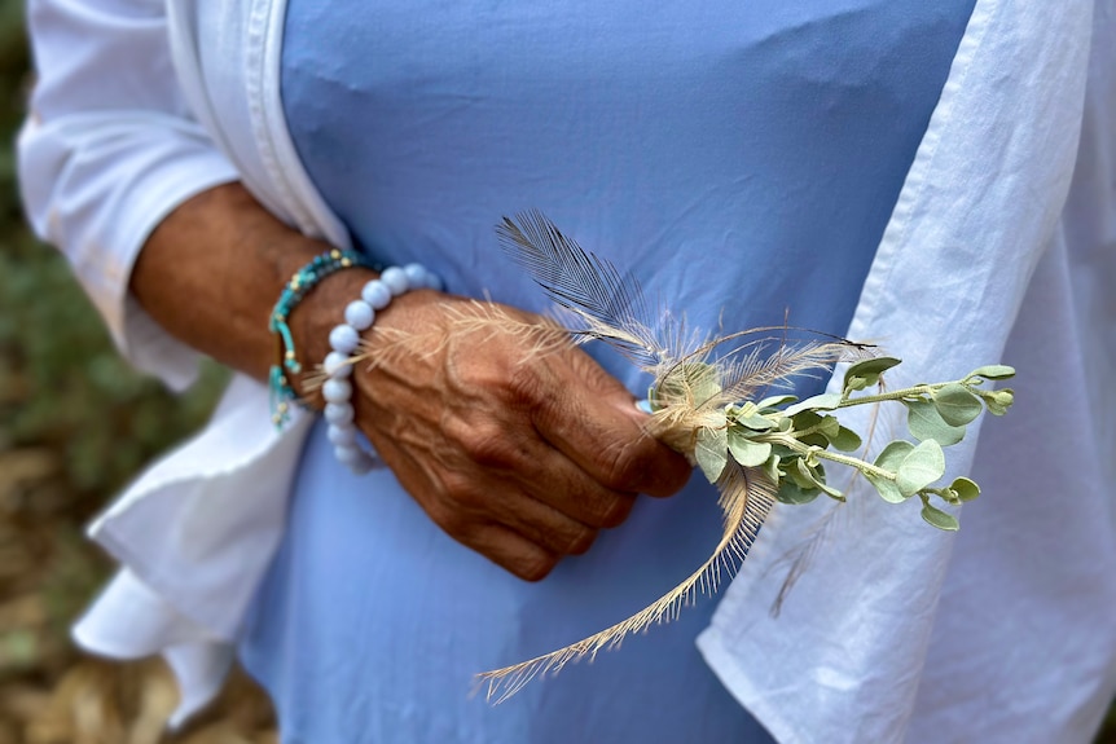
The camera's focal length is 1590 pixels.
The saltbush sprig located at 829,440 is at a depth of 49.1 cm.
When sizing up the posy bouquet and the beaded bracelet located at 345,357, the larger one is the posy bouquet.
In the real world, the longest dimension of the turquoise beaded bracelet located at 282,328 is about 7.2 cm.
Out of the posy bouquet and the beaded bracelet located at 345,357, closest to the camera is the posy bouquet.
